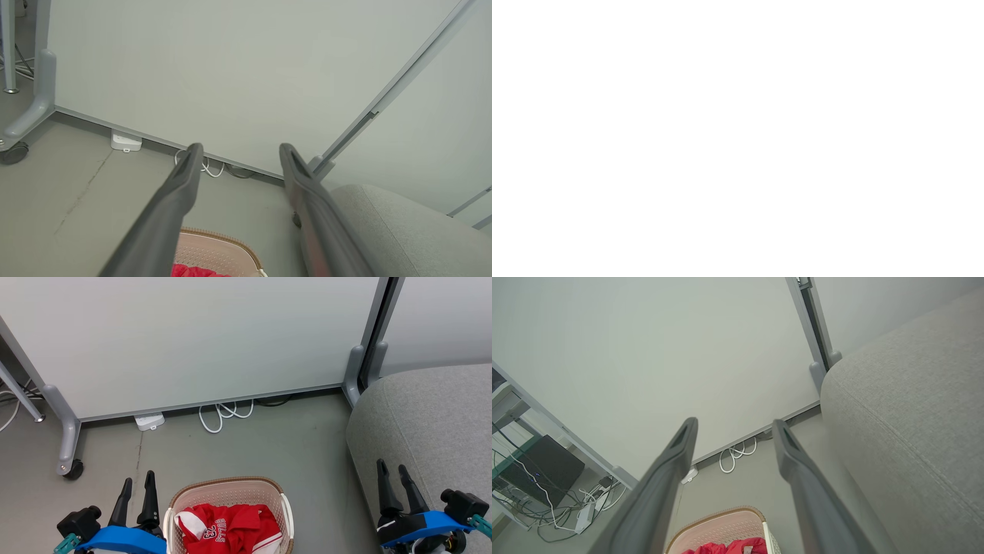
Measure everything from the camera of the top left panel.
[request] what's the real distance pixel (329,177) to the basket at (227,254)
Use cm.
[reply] 64.6 centimetres
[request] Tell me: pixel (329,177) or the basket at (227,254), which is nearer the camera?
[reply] the basket at (227,254)
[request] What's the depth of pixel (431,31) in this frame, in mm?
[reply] 595 millimetres
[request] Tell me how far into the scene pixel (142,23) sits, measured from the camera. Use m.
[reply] 0.511 metres
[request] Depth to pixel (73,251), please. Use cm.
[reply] 44.3 centimetres
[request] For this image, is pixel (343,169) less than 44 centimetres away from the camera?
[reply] nope
